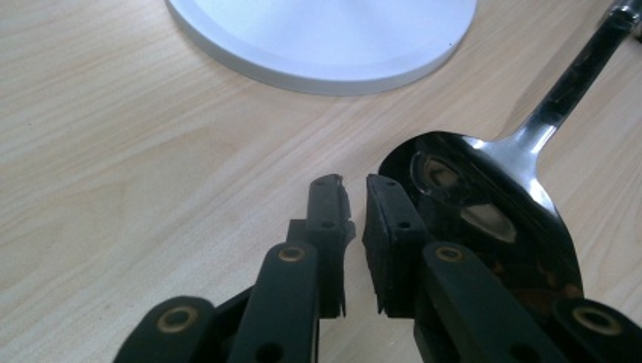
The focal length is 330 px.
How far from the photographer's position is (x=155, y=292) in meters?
0.136

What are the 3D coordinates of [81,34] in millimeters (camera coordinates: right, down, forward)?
(-134, -83, 182)

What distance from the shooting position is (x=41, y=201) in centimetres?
14.5

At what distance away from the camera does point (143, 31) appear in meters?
0.187

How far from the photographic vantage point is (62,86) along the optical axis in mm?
168

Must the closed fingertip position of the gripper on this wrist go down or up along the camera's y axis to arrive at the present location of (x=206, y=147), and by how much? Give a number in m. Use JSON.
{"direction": "up", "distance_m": 0.025}

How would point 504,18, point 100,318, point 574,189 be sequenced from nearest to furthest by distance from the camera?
1. point 100,318
2. point 574,189
3. point 504,18

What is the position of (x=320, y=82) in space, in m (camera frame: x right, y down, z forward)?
(-0.001, -0.054, 0.177)

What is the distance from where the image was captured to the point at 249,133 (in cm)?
17.0

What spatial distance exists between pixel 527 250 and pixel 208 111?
166 mm

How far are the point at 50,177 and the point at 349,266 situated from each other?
0.142 meters

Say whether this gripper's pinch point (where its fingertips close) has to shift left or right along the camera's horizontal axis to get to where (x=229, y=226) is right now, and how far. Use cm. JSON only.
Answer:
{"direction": "left", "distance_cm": 5.2}

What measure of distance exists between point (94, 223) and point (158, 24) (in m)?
0.119

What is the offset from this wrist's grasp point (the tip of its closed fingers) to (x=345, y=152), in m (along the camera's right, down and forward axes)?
(0.003, -0.023, 0.060)

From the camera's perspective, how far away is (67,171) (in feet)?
0.496

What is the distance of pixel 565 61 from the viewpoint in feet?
0.729

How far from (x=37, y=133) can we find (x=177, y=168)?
6.9 cm

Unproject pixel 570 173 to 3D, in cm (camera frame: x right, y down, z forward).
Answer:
(14.3, -0.5, 18.7)

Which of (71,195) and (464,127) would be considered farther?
(464,127)

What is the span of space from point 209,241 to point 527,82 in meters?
0.214

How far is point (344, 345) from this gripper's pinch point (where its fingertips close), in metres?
0.066

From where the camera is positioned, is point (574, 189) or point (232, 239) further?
point (574, 189)

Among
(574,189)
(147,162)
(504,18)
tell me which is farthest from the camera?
(504,18)

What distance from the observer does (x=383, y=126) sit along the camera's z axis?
0.600 feet

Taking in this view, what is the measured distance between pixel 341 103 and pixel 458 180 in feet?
0.245

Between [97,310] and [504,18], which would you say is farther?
[504,18]

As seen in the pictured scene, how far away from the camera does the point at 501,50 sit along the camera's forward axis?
0.715ft
